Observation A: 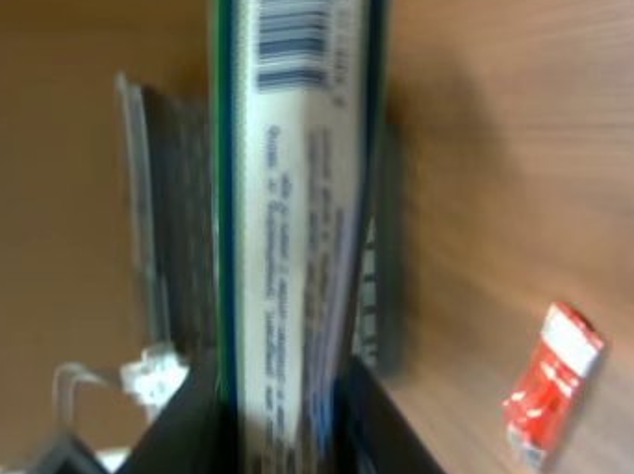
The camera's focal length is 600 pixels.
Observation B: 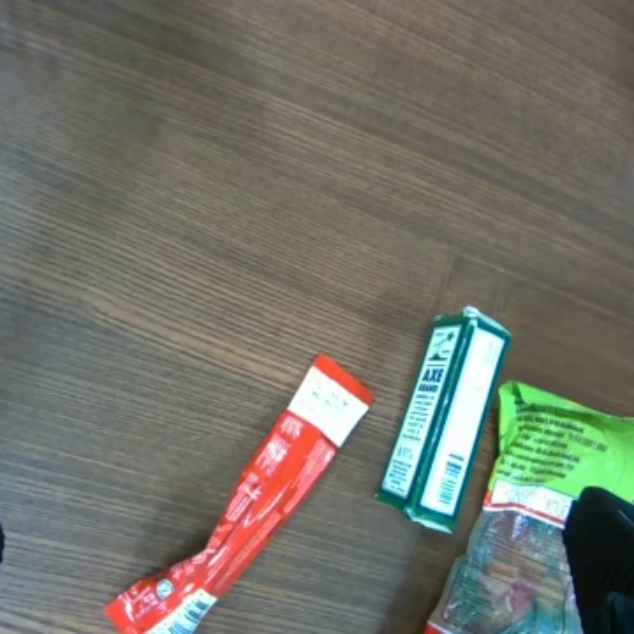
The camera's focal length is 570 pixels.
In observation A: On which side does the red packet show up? right
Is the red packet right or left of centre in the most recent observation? left
